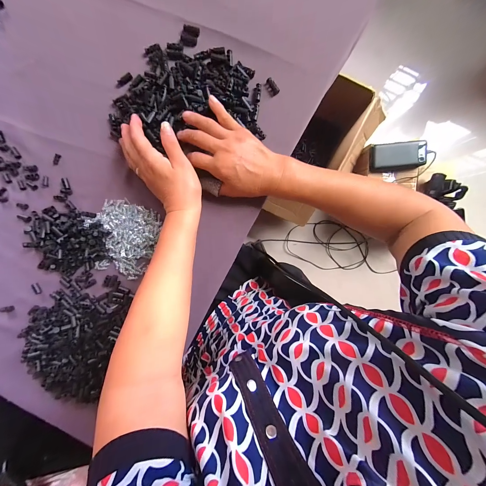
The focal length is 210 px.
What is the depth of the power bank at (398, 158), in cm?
61.5
